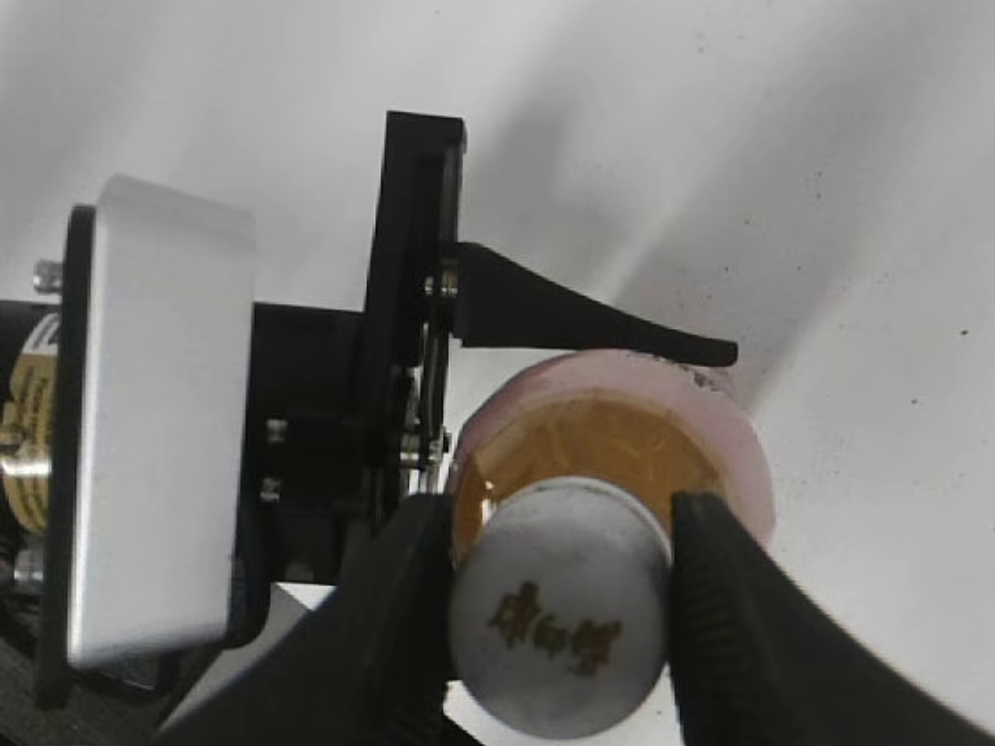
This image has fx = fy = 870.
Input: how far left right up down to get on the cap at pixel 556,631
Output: left: 0.1 cm, down: 0.2 cm
